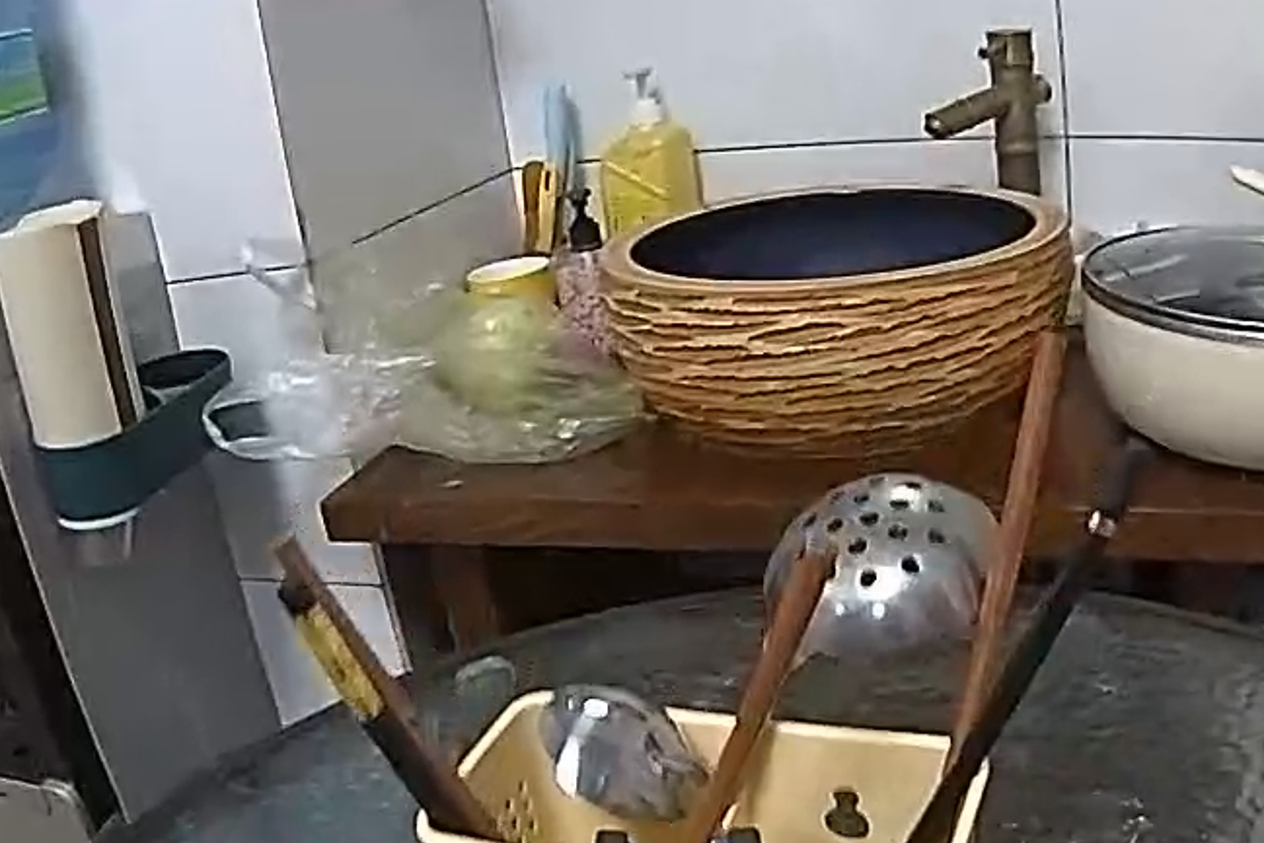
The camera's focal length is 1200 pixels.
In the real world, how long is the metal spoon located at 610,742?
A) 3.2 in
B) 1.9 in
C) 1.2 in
B)
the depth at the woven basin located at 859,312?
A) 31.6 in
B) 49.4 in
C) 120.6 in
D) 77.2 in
A)
